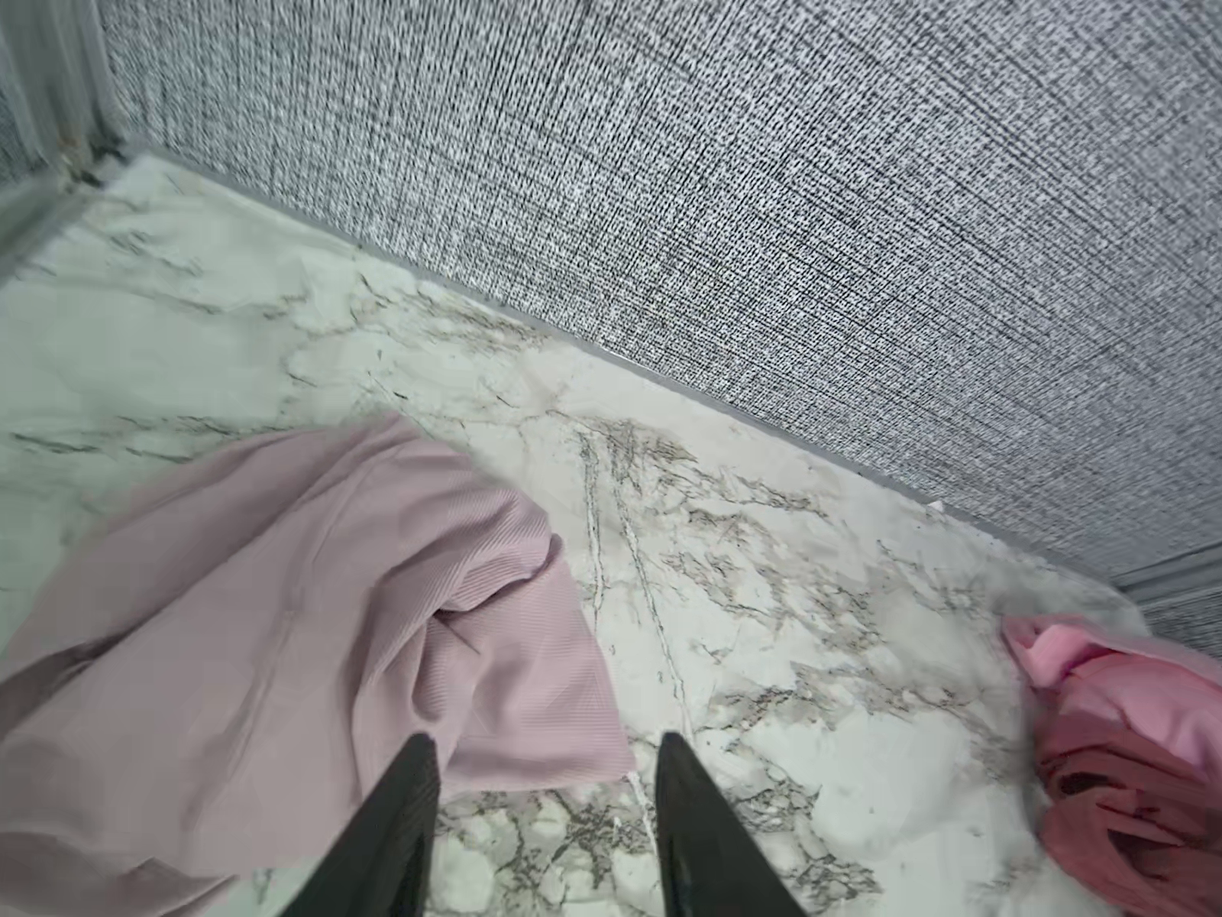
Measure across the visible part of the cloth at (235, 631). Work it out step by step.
Physical size ≈ 16.6 cm
Opposite edges: (183, 466), (307, 856)
Apparent size = √((307 − 183)² + (856 − 466)²) = 409 px
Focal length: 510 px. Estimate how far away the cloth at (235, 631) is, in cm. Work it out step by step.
Depth = focal length × physical size ÷ apparent size = 510 × 16.6 ÷ 409 = 20.7 cm
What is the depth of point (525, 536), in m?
0.241
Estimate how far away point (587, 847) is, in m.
0.250
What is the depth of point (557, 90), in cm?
32.6
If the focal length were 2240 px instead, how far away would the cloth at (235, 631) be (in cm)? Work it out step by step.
Depth = focal length × physical size ÷ apparent size = 2240 × 16.6 ÷ 409 = 90.9 cm
